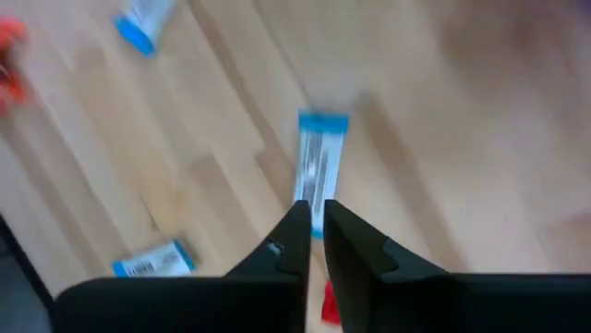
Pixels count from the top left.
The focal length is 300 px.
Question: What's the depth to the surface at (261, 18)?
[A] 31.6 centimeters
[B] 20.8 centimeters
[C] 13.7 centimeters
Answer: B

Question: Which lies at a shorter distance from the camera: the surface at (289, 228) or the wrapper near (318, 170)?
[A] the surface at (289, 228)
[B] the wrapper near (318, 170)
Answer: A

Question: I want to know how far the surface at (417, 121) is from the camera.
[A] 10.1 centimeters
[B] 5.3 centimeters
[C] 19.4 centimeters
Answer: C

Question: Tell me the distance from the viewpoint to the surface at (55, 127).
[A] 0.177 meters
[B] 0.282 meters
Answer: B

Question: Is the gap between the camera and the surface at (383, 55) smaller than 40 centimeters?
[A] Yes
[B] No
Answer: A

